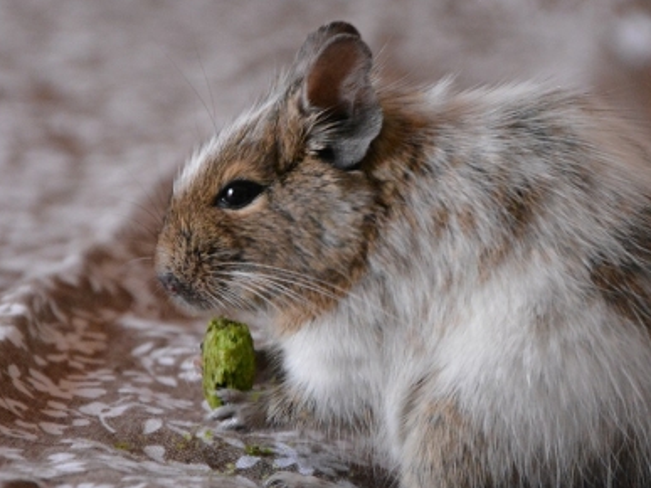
(1) What is the distance between the camera and pixel <559, 295>? Use a full sentence.
Solution: Relative to the camera, pixel <559, 295> sits at a depth of 36.9cm.
(2) What depth would a depth sensor at the camera report for pixel <128, 276>? Use a full sentence.
Solution: The estimated depth of pixel <128, 276> from the camera is 49.8cm.
(3) What's the depth of the rodent in this frame? Use a full sentence.
Solution: The estimated depth of the rodent from the camera is 38.0cm.
(4) What's the 3D distance the rodent located at <458, 285> to the green leafy food located at <227, 359>? Use a full sentence.
Solution: The Euclidean distance from the rodent located at <458, 285> to the green leafy food located at <227, 359> measures 6.5cm.
